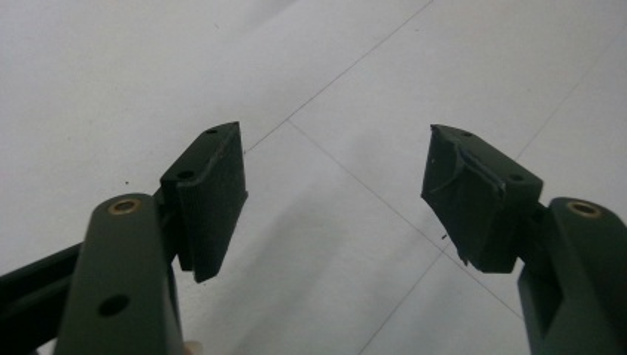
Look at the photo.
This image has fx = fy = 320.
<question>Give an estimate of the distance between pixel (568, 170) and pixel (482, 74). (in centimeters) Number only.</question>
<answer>6</answer>
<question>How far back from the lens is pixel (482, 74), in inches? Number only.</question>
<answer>7</answer>
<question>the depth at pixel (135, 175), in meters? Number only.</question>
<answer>0.15</answer>
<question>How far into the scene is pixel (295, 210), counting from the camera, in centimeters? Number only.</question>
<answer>14</answer>
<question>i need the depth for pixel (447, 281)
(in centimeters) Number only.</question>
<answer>12</answer>
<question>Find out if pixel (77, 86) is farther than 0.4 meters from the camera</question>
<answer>Nope</answer>
